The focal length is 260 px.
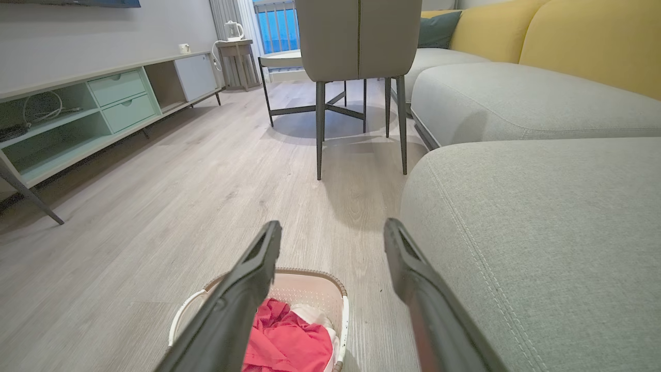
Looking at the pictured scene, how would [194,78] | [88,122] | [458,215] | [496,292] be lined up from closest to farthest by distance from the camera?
[496,292] < [458,215] < [88,122] < [194,78]

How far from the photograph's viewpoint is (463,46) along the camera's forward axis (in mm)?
2117

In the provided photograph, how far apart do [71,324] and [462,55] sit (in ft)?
8.066

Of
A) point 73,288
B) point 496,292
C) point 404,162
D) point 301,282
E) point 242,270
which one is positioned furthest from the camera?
point 404,162

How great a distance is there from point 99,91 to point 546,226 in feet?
6.374

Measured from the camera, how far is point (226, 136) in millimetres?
1798

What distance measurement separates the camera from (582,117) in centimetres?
59.6

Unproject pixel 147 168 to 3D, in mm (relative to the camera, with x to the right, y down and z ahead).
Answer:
(-1046, -89, 1447)

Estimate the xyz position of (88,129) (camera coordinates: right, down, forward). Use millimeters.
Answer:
(-1417, -319, 1447)

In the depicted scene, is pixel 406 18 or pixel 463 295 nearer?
pixel 463 295

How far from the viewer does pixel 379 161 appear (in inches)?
49.14

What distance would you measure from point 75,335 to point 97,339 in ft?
0.238

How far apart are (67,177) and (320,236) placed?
1662mm

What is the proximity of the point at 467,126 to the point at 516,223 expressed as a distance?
627mm

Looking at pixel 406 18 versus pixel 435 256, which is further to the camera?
pixel 406 18

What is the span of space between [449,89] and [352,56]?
0.450m

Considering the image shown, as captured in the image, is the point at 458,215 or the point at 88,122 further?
the point at 88,122

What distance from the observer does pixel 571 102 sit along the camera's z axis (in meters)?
0.673

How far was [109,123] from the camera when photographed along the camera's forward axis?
4.631 ft

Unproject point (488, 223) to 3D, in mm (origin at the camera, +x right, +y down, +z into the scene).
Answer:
(211, 53, 334)

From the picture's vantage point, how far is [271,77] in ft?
10.796

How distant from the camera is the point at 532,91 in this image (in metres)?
0.788

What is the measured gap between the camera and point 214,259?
2.585 ft
